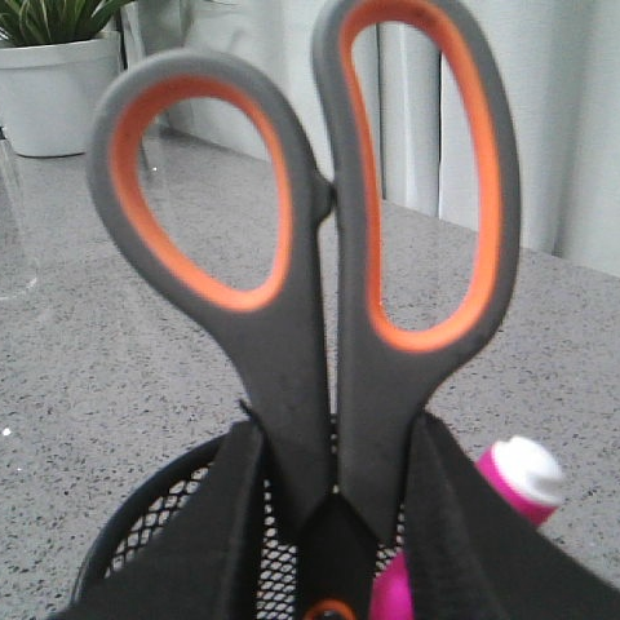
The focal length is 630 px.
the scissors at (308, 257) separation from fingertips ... 4.3 centimetres.
